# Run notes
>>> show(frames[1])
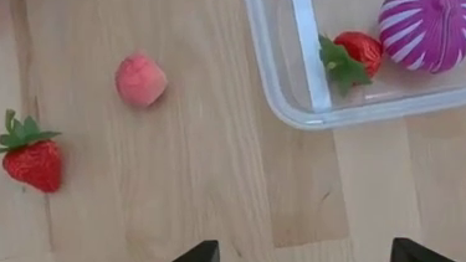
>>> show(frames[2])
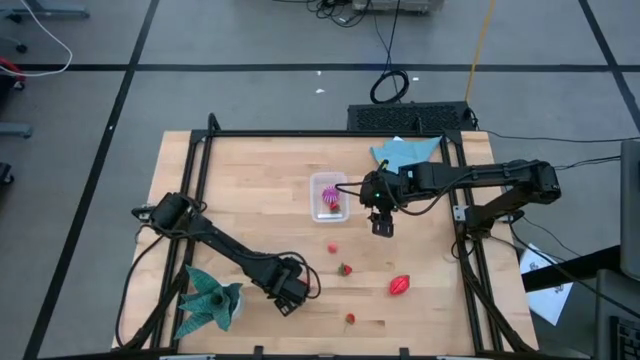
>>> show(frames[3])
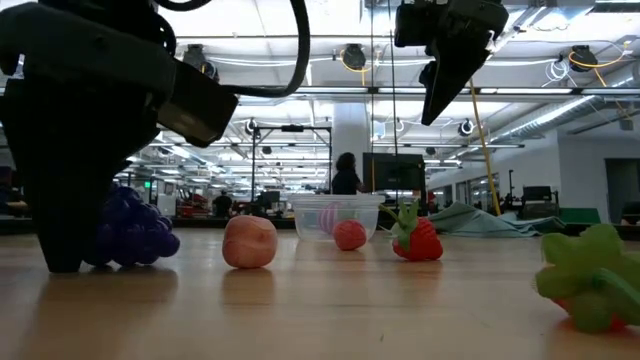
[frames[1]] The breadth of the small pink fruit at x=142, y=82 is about 3.0 cm.
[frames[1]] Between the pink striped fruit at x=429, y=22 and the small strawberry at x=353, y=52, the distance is 4.3 cm.
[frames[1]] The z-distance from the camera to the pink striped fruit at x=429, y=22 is 21.8 cm.
